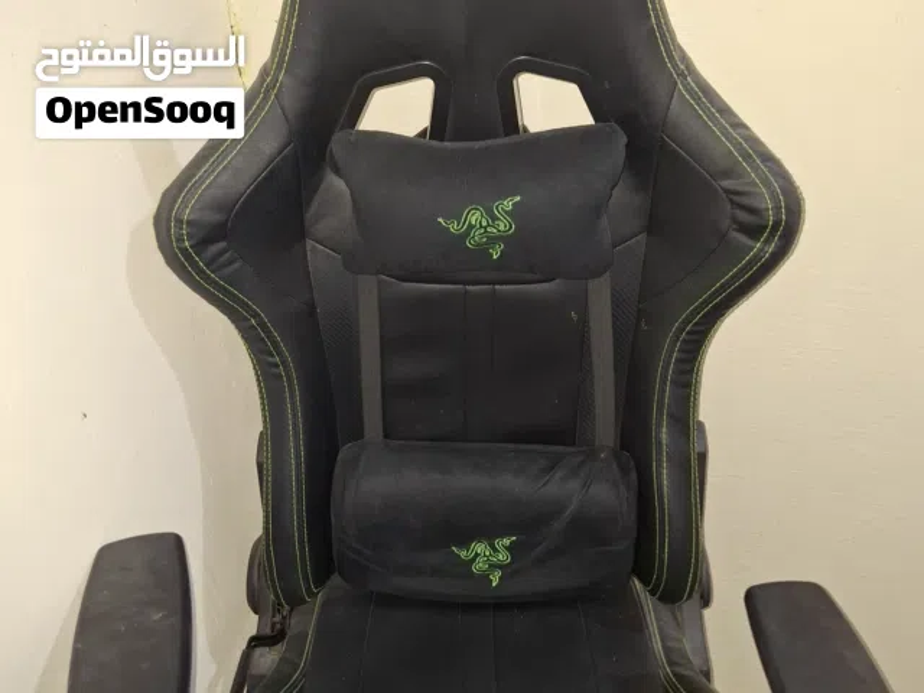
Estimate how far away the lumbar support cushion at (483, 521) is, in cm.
69.0
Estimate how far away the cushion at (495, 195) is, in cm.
59.5
